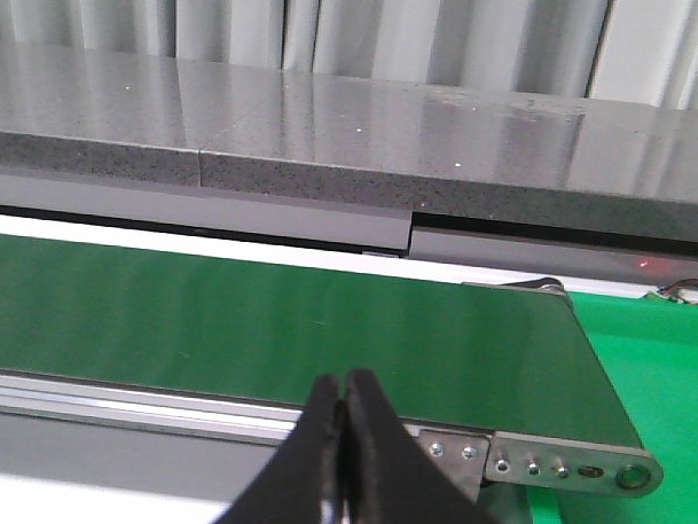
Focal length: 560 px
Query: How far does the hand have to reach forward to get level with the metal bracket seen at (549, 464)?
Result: 12.4 centimeters forward.
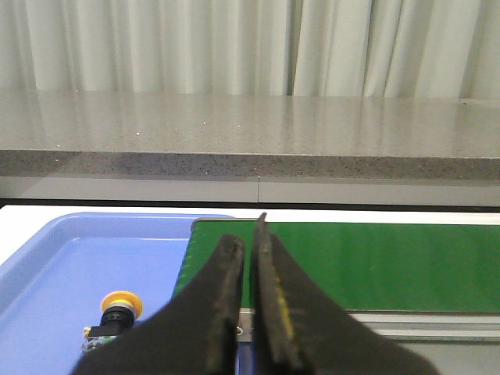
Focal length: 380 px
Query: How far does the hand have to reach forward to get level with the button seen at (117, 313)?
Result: 18.9 centimeters forward.
